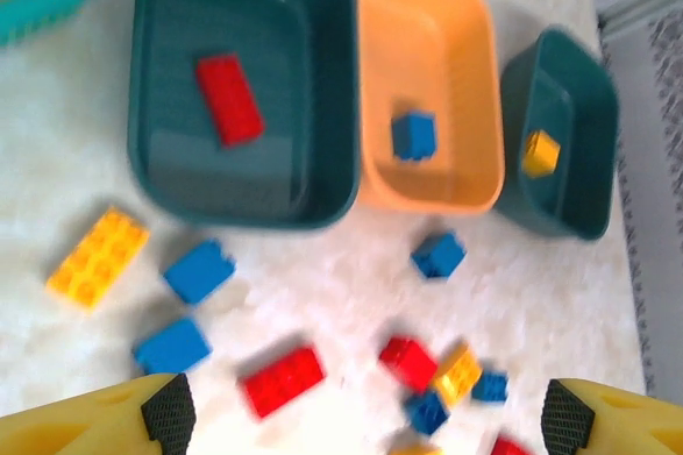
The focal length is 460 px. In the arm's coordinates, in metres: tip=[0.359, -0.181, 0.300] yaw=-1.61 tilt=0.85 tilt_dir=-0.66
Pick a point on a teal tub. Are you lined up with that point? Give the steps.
Teal tub: pixel (340, 65)
Where the gripper would land if lowered vertically: (154, 346)
Offset right in the picture ≈ 0.120 m
Offset up in the picture ≈ 0.231 m
Picture right, in the arm's axes = (cos(yaw), sin(yaw)) = (cos(-1.61), sin(-1.61)) = (-0.039, -0.999)
Picture up, in the arm's axes = (-sin(yaw), cos(yaw)) = (0.999, -0.039)
Move = offset right × picture right + offset up × picture up = 0.120 × (-0.039, -0.999) + 0.231 × (0.999, -0.039) = (0.226, -0.129) m
New position = tip + move = (0.359, -0.181) + (0.226, -0.129) = (0.585, -0.310) m
Length of the move = √(0.226² + (-0.129)²) = 0.260 m
Lined up (within 0.02 m)? 0.260 ≥ 0.02, so no
